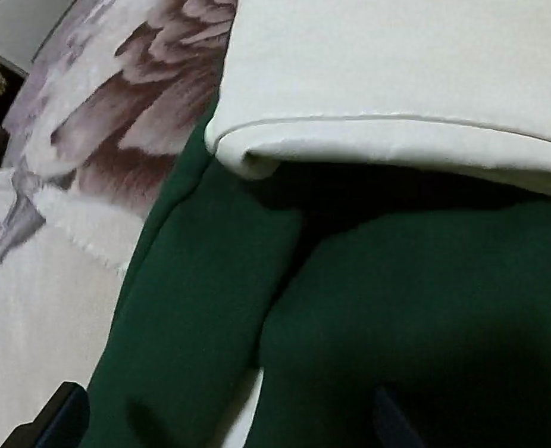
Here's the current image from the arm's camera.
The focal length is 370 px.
Give the pixel coordinates of a green jacket. Not visible? Then just say "unknown". Answer: <432, 328>
Depth of the point at <499, 441> from the viewer? [millimetres] Answer: 89 mm.
Along the viewing direction, how far away is the point at <265, 196>? [millimetres] Answer: 156 mm.
